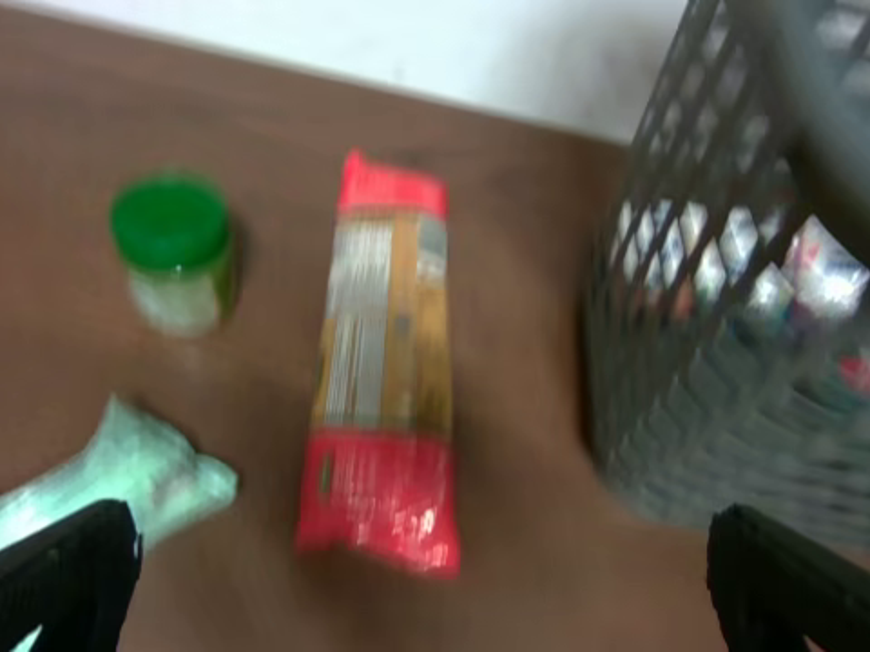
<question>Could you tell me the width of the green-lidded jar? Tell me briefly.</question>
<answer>About 6.0 centimeters.</answer>
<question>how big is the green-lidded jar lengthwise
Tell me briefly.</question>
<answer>It comes to about 10.3 centimeters.</answer>
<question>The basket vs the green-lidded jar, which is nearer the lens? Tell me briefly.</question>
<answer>The basket sits closer.</answer>
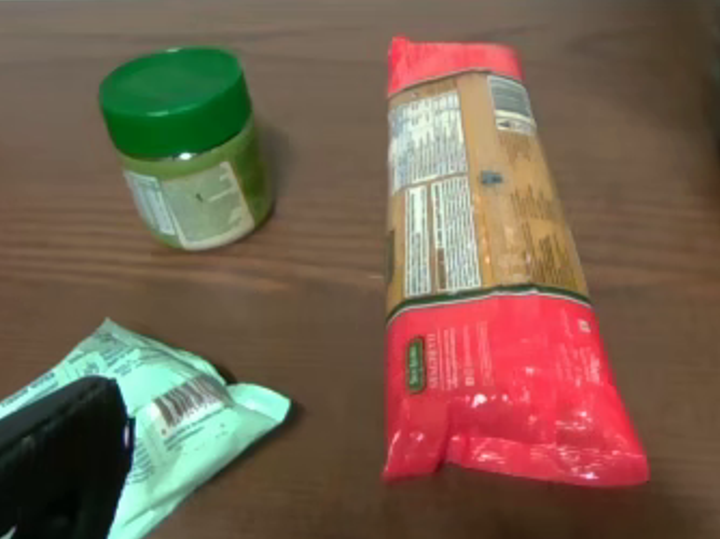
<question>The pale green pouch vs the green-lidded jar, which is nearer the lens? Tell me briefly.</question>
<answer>The pale green pouch sits closer.</answer>
